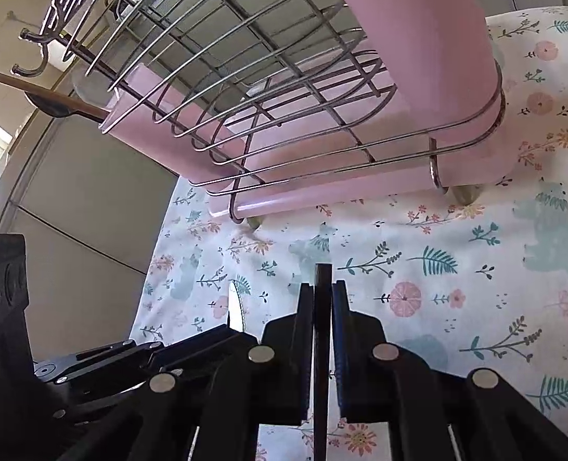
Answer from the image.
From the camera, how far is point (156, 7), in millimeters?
Maybe 813 millimeters.
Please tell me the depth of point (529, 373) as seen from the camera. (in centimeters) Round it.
Maybe 11 centimeters.
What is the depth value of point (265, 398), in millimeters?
The depth is 70 millimeters.
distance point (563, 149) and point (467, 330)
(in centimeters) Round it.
About 13 centimeters.
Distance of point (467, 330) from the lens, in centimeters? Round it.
It's about 15 centimeters away.
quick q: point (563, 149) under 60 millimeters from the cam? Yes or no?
No
